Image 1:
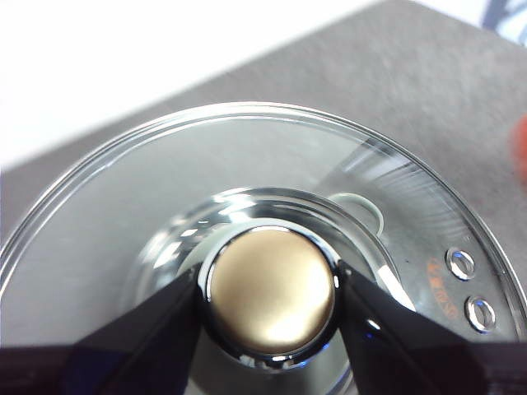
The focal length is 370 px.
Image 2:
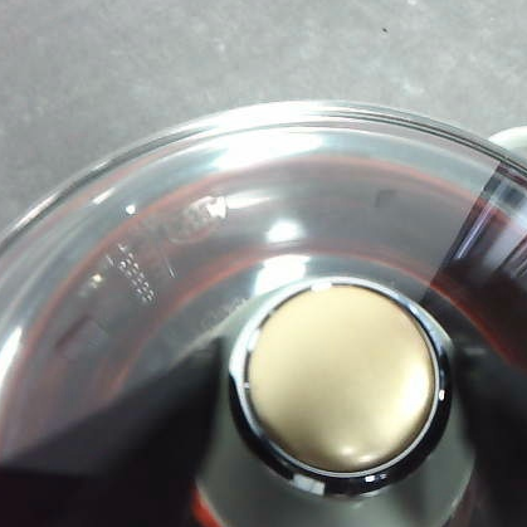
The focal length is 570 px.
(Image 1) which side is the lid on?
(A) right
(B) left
(B)
